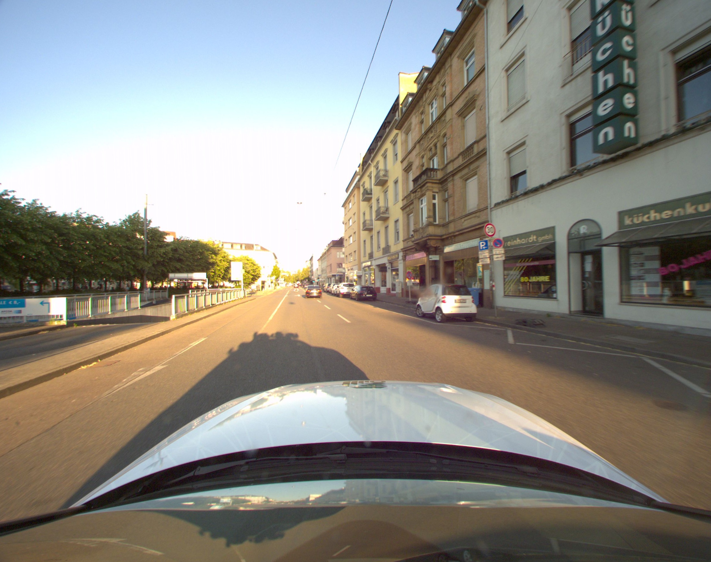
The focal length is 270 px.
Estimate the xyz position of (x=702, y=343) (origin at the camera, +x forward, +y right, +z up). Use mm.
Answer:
(5975, 7687, -1422)

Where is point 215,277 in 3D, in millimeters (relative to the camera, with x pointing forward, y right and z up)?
(38855, -21159, 234)

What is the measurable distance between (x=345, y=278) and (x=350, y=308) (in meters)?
45.3

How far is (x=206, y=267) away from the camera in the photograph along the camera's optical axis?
36.4m

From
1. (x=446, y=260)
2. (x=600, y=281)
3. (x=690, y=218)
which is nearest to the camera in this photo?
(x=690, y=218)

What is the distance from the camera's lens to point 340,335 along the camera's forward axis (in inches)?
313

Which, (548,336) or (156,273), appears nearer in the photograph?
(548,336)

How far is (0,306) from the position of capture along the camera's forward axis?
34.2 ft

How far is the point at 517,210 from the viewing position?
1212 cm

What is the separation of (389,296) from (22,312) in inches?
920

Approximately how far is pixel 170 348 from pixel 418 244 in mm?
16432

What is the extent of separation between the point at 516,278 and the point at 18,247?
94.0 ft

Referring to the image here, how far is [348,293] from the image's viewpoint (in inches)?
1141

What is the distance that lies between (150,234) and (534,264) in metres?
33.5

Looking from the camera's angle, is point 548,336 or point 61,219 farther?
point 61,219

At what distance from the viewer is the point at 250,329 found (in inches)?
379

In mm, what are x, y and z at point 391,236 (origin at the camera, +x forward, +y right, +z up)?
(27941, 3269, 4446)

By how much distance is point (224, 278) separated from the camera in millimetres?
42809

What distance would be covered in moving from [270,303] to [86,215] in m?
17.8

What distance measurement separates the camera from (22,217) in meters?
15.8

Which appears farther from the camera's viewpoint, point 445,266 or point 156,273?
point 156,273

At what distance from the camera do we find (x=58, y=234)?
19.1 meters

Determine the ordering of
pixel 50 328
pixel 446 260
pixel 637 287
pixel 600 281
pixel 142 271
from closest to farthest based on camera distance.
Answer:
1. pixel 637 287
2. pixel 600 281
3. pixel 50 328
4. pixel 446 260
5. pixel 142 271
